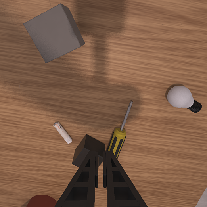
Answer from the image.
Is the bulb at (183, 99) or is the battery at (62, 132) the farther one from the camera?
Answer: The more distant is the battery.
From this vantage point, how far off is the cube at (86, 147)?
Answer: It's roughly 27.3 centimeters from the lens.
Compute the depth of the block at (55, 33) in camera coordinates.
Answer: The depth is 19.2 centimeters.
